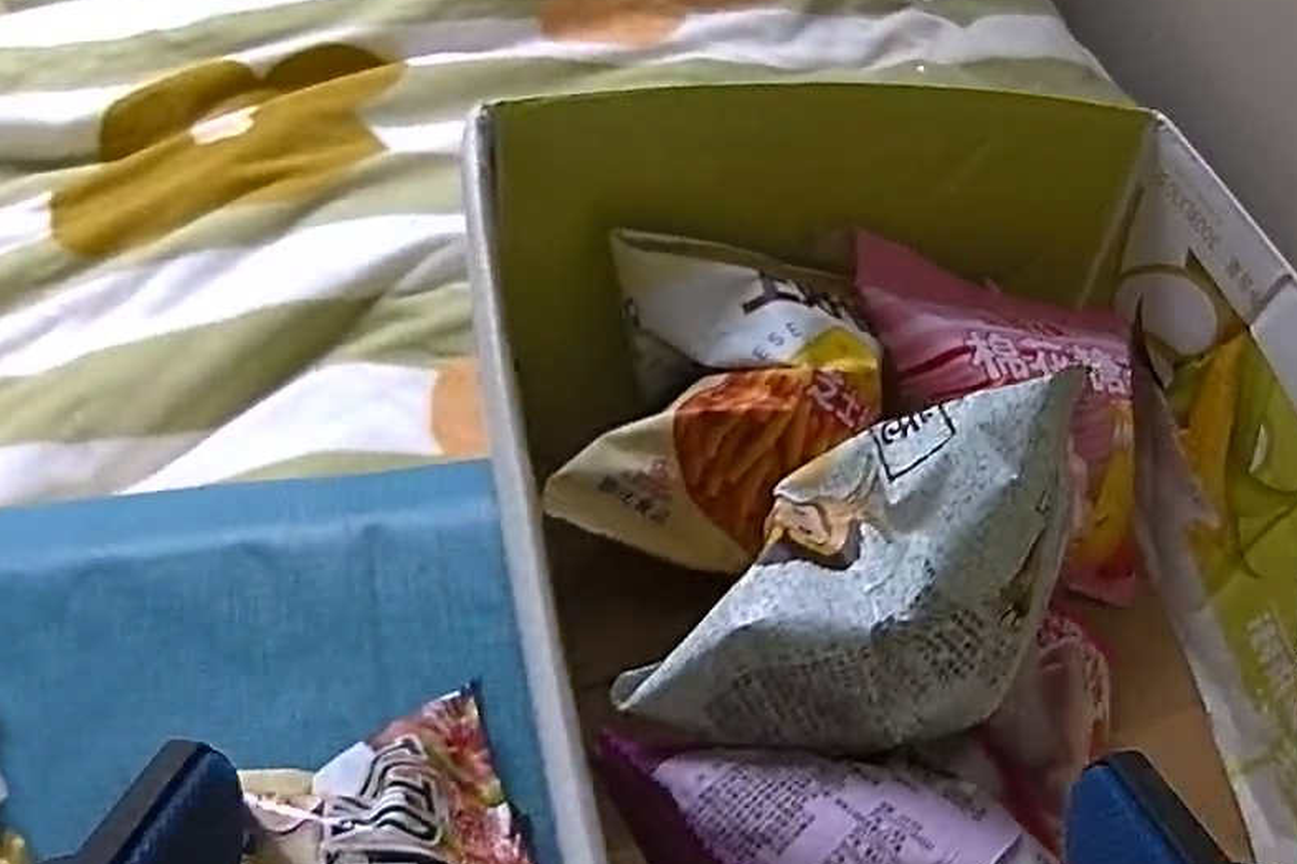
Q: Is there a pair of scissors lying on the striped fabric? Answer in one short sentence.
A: No, there are no scissors on the striped fabric.
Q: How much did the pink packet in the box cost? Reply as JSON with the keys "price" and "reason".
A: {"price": null, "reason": "The photo doesn't show what the packet cost."}
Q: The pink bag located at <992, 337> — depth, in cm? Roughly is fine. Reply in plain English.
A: From the viewpoint of this photo, the pink bag located at <992, 337> is 30 cm away.
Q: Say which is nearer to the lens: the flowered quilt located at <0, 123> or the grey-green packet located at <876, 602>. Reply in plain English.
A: In this photo, of the flowered quilt located at <0, 123> and the grey-green packet located at <876, 602>, the one closer to the camera is the grey-green packet.
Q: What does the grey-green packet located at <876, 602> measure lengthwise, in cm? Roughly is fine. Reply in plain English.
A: The longest visible dimension of the grey-green packet located at <876, 602> is 11 cm.
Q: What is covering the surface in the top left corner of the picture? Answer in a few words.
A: Striped fabric with a flower pattern
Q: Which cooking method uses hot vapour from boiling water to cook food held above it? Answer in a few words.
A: Steaming
